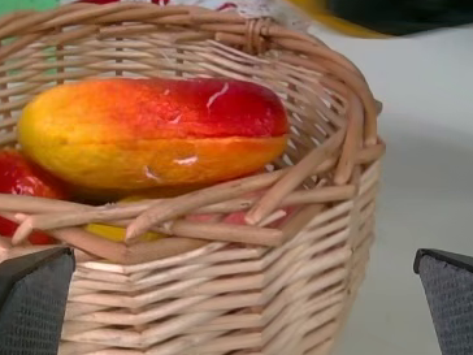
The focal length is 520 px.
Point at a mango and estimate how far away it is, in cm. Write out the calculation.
Location: (153, 129)
Opposite edges: (18, 138), (286, 138)
Size in the image = 286 - 18 = 268 px
Actual size ≈ 11.2 cm
Distance = focal length × actual size / size in the image = 520 × 11.2 / 268 = 21.7 cm
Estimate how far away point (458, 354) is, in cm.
8.9
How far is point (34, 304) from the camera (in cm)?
8.3
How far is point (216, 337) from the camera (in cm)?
15.5
